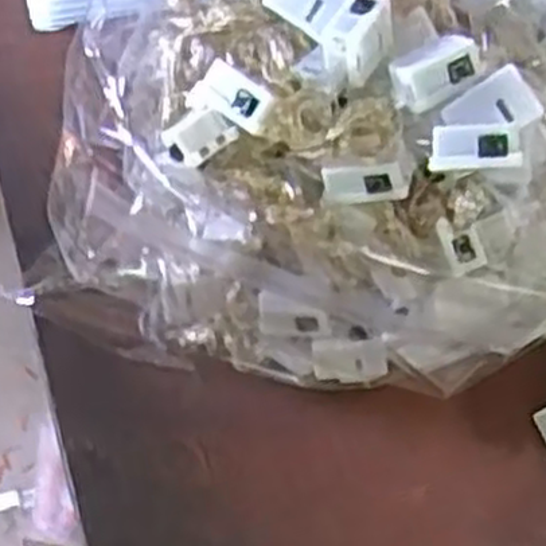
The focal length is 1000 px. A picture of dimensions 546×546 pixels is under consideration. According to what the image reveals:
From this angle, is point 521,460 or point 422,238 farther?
point 521,460

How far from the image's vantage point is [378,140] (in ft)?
1.04

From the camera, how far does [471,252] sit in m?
0.34

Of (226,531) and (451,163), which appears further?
(226,531)

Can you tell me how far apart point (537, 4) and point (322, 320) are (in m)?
0.14

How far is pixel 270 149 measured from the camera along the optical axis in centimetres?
31.8

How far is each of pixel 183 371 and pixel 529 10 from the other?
0.19 m

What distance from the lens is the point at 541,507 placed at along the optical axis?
375mm

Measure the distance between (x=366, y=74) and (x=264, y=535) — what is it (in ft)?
0.55

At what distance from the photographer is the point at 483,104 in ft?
1.05

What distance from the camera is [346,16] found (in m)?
0.33

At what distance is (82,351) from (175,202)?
4.06 inches

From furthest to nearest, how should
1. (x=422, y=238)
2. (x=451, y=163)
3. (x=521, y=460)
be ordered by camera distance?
(x=521, y=460) > (x=422, y=238) > (x=451, y=163)

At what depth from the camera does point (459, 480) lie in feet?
1.25

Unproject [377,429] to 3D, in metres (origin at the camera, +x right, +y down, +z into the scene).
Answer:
(0.041, 0.061, 0.390)

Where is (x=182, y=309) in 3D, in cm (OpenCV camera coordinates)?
(-3.6, 1.5, 39.8)

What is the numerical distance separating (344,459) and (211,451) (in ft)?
0.17

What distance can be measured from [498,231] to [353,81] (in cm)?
7.7

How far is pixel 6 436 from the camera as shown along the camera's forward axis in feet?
3.86

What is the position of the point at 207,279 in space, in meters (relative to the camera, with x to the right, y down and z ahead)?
(-0.026, 0.003, 0.394)

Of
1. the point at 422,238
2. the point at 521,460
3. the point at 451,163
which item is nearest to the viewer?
the point at 451,163

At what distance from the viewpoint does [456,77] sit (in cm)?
32.1

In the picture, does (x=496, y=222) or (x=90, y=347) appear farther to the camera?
(x=90, y=347)
